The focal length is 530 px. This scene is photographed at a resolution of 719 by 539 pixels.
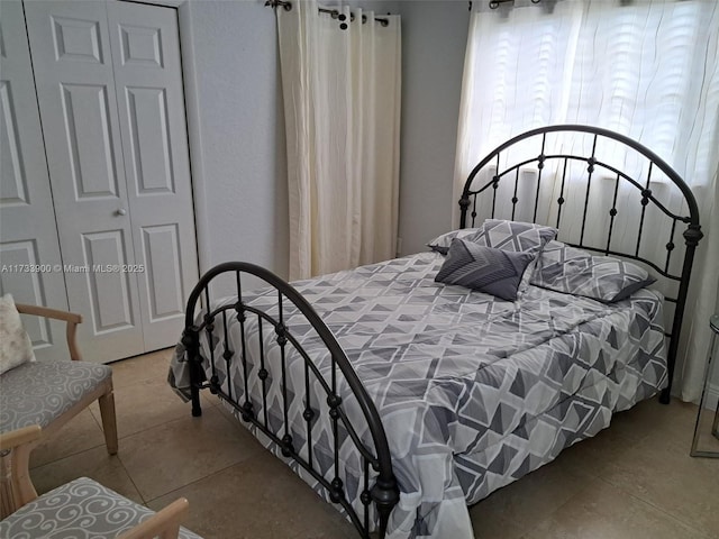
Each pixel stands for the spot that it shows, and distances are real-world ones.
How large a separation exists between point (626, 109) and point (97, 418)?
3054 mm

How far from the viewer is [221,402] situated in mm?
2672

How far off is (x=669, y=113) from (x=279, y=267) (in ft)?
8.19

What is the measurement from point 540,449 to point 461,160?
6.91 feet

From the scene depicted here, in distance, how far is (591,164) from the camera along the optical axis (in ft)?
9.18

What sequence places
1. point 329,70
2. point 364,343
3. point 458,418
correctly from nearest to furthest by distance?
point 458,418 < point 364,343 < point 329,70

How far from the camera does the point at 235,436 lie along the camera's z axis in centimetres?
239

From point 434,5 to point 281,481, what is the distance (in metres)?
3.18

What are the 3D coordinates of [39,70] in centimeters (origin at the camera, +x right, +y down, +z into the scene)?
(-158, -99, 260)

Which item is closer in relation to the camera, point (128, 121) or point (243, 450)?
point (243, 450)

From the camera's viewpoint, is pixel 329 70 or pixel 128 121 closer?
pixel 128 121

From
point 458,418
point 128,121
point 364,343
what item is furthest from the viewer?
point 128,121

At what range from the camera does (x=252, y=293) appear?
247 cm

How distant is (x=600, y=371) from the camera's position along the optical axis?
2168 millimetres

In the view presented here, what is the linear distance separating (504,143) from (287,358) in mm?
2024

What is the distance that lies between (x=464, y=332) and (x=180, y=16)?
239 cm

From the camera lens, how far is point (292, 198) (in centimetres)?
356

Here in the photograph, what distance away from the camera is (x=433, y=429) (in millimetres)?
1529

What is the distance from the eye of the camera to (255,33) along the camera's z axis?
328cm

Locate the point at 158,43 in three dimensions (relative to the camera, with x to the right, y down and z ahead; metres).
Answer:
(-1.12, -1.27, 2.95)

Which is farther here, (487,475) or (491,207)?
(491,207)

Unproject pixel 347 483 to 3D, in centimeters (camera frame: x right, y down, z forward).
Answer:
(-4, 68, 166)

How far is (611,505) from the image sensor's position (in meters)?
1.97
